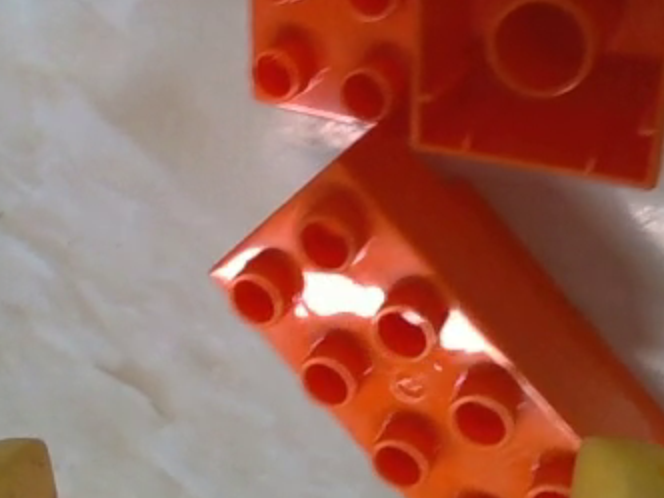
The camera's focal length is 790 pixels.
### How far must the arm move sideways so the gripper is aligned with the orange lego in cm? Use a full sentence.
The sideways correction needed to align the end effector with the orange lego is 1.8 centimetres to the right.

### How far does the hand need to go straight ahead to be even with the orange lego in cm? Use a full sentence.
Along the tool axis, the orange lego sits beyond the tool tip by 1.9 centimetres.

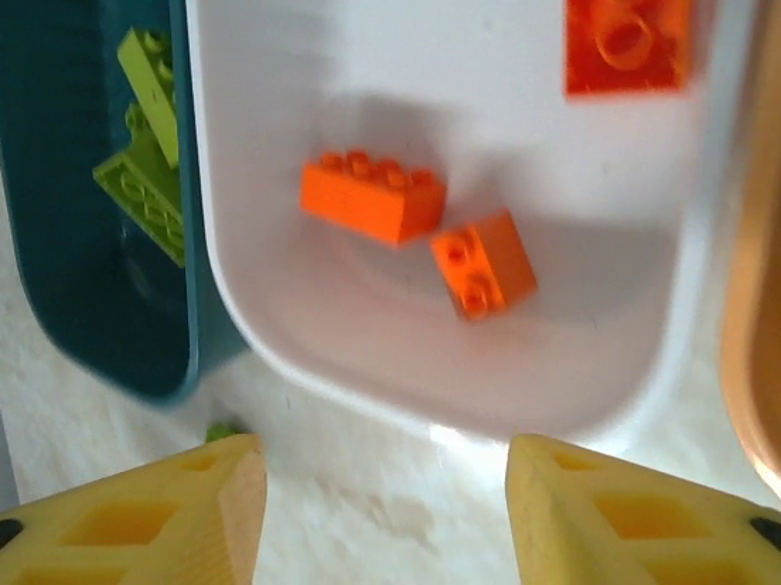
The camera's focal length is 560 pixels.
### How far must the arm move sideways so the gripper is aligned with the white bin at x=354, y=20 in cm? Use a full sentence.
The sideways correction needed to align the end effector with the white bin at x=354, y=20 is 1.1 centimetres to the left.

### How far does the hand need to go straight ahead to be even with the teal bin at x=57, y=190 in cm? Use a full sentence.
Along the tool axis, the teal bin at x=57, y=190 sits beyond the tool tip by 23.6 centimetres.

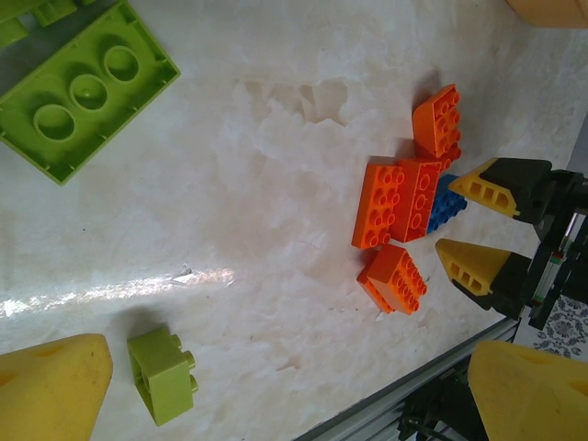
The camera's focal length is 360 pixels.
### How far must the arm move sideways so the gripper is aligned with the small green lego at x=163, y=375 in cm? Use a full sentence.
The sideways correction needed to align the end effector with the small green lego at x=163, y=375 is 5.8 centimetres to the left.

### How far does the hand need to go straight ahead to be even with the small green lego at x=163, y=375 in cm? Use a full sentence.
Along the tool axis, the small green lego at x=163, y=375 sits beyond the tool tip by 4.8 centimetres.

